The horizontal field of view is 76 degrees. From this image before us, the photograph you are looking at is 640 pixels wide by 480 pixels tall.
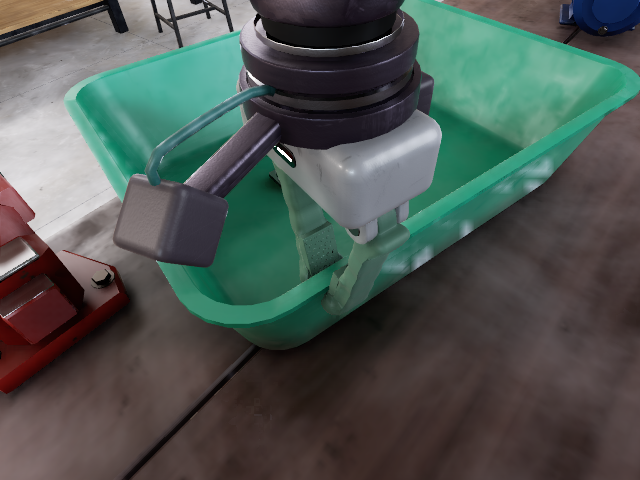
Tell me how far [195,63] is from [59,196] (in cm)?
158.4

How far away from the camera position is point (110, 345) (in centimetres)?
35.0

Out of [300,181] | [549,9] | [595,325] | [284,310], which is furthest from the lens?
[549,9]

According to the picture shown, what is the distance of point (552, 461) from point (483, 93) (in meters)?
0.408

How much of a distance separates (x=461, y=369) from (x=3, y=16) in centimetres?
353.8

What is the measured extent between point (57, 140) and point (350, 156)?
2.352 metres

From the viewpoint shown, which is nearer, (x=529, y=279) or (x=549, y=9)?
(x=529, y=279)

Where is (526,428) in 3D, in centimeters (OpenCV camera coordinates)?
(14.5, 13.2, 28.9)

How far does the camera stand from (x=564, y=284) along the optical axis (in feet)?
1.210

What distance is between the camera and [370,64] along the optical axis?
128mm

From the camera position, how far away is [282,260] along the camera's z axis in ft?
1.307

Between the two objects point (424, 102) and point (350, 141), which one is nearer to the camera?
point (350, 141)

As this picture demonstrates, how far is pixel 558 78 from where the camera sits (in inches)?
17.26

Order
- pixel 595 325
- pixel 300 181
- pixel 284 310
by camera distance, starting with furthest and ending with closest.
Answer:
pixel 595 325, pixel 284 310, pixel 300 181

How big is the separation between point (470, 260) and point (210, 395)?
10.23 inches

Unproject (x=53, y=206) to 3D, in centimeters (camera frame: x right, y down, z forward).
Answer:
(-110.0, -13.8, 170.4)

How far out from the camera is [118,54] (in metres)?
2.697

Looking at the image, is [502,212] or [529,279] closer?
[529,279]

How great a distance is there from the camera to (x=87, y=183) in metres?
1.796

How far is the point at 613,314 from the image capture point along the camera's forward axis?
34.6 centimetres

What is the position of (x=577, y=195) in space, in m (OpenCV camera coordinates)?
(0.277, -0.048, 0.445)

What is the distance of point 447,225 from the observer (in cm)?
33.2

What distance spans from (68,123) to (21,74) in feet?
2.670
